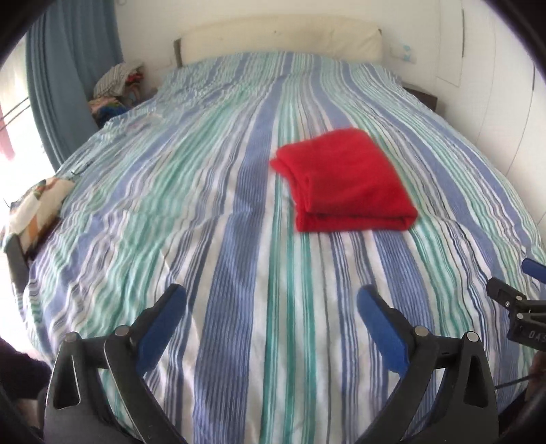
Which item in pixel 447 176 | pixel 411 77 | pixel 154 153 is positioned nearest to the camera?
pixel 447 176

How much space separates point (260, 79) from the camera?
995 mm

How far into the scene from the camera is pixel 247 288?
8.68 inches

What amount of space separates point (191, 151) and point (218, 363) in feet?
1.39

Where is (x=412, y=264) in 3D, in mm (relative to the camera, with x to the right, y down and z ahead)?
(178, 47, 216)

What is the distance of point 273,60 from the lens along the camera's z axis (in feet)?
3.57

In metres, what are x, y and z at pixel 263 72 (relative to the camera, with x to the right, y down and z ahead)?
(-0.039, -0.958, 1.058)

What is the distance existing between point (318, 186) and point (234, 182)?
0.473ft

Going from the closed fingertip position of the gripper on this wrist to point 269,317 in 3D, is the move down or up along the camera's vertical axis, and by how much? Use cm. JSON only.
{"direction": "down", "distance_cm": 5.6}

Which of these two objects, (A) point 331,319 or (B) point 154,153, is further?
(B) point 154,153

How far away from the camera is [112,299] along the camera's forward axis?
206 millimetres

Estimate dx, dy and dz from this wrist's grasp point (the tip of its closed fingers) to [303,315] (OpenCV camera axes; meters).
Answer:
(0.034, 0.054, 0.065)

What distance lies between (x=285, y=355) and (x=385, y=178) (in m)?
0.27

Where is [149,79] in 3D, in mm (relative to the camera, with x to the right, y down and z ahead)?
(-1191, -1457, 1462)

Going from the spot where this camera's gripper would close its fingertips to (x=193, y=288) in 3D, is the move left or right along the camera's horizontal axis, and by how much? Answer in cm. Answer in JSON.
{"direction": "left", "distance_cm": 8.5}

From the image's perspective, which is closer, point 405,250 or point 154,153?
point 405,250

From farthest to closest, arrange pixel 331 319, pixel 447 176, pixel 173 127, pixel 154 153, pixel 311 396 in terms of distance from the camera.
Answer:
pixel 173 127, pixel 154 153, pixel 447 176, pixel 331 319, pixel 311 396

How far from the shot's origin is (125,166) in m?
0.45

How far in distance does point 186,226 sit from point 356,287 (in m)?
0.23

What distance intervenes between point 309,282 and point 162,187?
308 millimetres

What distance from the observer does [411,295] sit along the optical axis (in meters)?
0.19

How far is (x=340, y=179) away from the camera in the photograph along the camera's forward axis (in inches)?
10.94

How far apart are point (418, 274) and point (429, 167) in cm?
28.0

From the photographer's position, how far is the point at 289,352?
0.17 m

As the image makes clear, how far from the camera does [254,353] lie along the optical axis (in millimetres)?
172

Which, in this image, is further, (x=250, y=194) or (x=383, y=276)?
(x=250, y=194)

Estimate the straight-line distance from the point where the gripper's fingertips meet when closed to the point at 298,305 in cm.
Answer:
9.1
